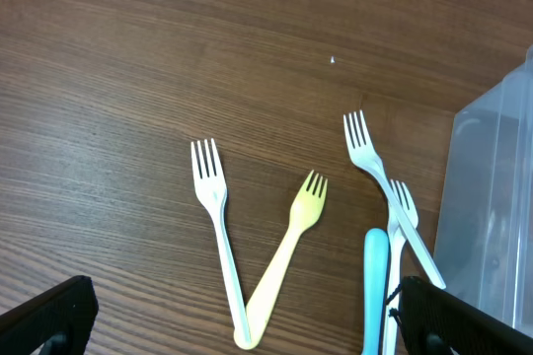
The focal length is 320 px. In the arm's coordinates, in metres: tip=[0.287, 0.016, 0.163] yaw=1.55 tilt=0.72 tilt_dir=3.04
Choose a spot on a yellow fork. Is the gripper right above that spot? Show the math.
Yellow fork: at (306, 208)
Where the gripper would land: (233, 273)
Error right in the image ≈ 0.062 m
Error up in the image ≈ 0.054 m
Image right, in the arm's axes = (cos(yaw), sin(yaw)) = (cos(1.55), sin(1.55)) = (0.021, 1.000)
Image up, in the arm's axes = (-sin(yaw), cos(yaw)) = (-1.000, 0.021)
Move = error right × image right + error up × image up = 0.062 × (0.021, 1.000) + 0.054 × (-1.000, 0.021) = (-0.053, 0.063) m
Goal = tip + move = (0.287, 0.016) + (-0.053, 0.063) = (0.234, 0.079) m
Length of the move = √((-0.053)² + 0.063²) = 0.082 m
Lined up (within 0.02 m)? 0.082 ≥ 0.02, so no
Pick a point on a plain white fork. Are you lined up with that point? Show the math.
Plain white fork: at (397, 237)
Where the gripper would land: (233, 273)
Error right in the image ≈ 0.142 m
Error up in the image ≈ 0.031 m
Image right, in the arm's axes = (cos(yaw), sin(yaw)) = (cos(1.55), sin(1.55)) = (0.021, 1.000)
Image up, in the arm's axes = (-sin(yaw), cos(yaw)) = (-1.000, 0.021)
Move = error right × image right + error up × image up = 0.142 × (0.021, 1.000) + 0.031 × (-1.000, 0.021) = (-0.028, 0.143) m
Goal = tip + move = (0.287, 0.016) + (-0.028, 0.143) = (0.259, 0.159) m
Length of the move = √((-0.028)² + 0.143²) = 0.146 m
Lined up (within 0.02 m)? 0.146 ≥ 0.02, so no
